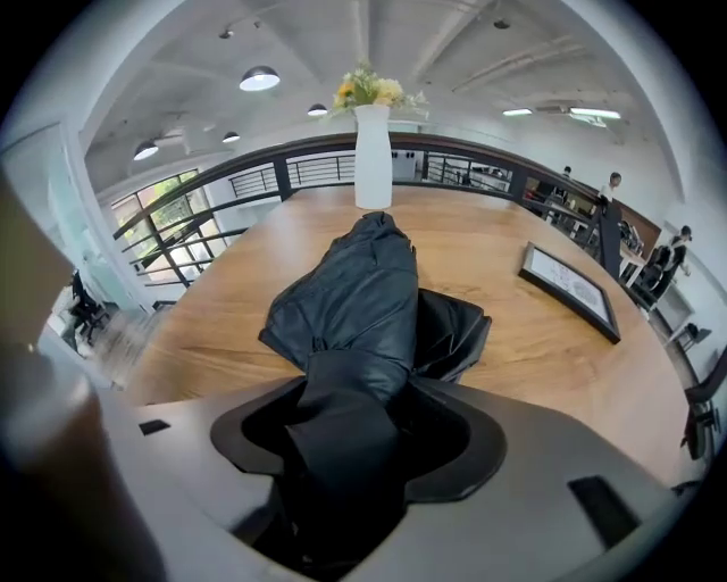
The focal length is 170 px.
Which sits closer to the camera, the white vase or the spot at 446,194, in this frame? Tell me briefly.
The white vase is closer.

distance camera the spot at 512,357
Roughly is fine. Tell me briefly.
0.13 metres.

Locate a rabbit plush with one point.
I don't see any rabbit plush in this image.

